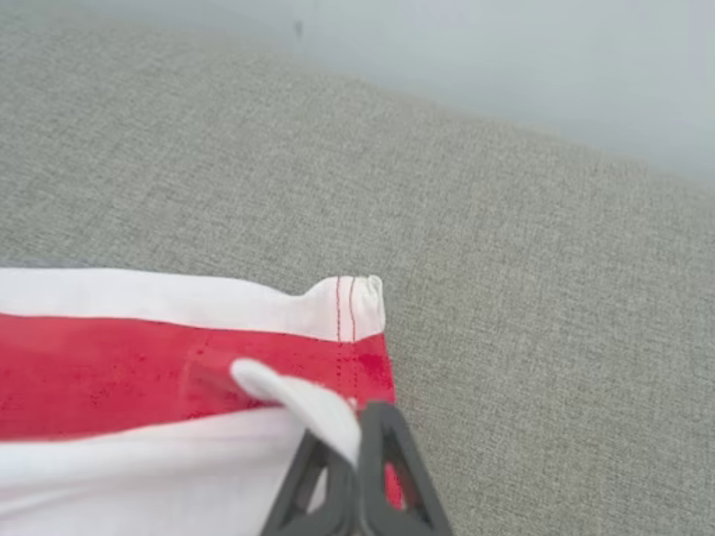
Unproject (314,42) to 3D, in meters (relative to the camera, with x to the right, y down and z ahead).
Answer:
(-0.027, -0.147, 0.492)

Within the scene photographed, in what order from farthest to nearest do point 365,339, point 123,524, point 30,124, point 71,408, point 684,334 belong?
point 30,124, point 684,334, point 365,339, point 71,408, point 123,524

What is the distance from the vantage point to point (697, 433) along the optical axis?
0.683 ft

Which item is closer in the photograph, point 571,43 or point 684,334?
point 684,334

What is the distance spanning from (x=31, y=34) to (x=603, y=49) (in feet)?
1.01

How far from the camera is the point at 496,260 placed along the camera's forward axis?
0.819 feet

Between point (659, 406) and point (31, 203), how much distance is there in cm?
22.3

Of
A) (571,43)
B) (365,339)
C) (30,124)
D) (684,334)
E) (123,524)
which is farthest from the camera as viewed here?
(571,43)

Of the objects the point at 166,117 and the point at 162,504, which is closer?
the point at 162,504

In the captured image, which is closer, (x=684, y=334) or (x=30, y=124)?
(x=684, y=334)

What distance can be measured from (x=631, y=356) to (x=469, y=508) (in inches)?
3.28

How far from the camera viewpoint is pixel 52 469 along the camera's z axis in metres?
0.17

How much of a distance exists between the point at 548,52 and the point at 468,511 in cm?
33.6

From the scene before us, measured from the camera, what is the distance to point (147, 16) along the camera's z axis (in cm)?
51.9

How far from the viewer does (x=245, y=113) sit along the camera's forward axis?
0.965 feet

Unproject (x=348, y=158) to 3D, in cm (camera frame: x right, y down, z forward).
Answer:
(-0.3, -4.2, 28.3)

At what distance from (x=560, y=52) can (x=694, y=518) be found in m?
0.32

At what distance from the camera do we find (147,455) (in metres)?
0.18

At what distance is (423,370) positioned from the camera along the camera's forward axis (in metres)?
0.21

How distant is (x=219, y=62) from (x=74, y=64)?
0.06 m

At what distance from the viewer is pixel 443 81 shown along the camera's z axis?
47.9cm

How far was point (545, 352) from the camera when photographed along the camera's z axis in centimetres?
22.3

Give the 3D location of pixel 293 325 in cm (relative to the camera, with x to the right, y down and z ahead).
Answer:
(-2.0, 1.9, 21.9)
